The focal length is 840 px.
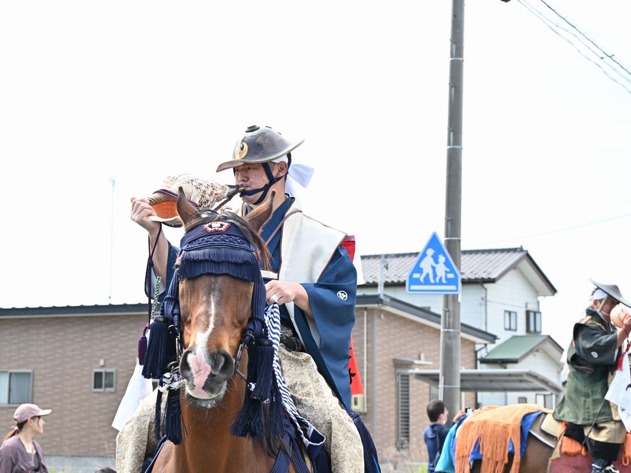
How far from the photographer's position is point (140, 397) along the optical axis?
445 centimetres

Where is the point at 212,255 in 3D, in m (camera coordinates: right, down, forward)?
(-0.39, 0.07, 3.15)

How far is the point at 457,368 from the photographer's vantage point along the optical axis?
10997 millimetres

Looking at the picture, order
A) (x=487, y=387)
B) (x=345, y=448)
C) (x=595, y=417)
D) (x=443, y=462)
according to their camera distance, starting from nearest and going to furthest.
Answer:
(x=345, y=448) < (x=595, y=417) < (x=443, y=462) < (x=487, y=387)

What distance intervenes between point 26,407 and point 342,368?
634 cm

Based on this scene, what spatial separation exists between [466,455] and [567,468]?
1156 mm

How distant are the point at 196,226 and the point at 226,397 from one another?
700 millimetres

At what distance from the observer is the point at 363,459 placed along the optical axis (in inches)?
170

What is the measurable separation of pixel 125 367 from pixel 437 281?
13.7 metres

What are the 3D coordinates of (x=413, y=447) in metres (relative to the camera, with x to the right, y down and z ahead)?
(2.38, 5.12, 20.40)

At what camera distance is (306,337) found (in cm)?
422

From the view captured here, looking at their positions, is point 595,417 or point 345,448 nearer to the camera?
point 345,448

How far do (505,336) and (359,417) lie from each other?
35.2 meters

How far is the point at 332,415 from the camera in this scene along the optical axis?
4098mm

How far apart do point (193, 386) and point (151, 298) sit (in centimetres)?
139

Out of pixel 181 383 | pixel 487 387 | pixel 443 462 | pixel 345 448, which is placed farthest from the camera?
pixel 487 387

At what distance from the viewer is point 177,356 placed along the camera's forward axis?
3.28 m

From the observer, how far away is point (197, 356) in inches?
111

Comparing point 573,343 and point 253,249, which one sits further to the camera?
point 573,343

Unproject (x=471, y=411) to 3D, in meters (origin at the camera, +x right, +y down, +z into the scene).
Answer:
(1.87, 2.10, 10.04)

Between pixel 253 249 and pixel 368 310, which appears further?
pixel 368 310

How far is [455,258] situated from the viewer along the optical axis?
10.7 meters

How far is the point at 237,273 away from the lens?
3167 mm
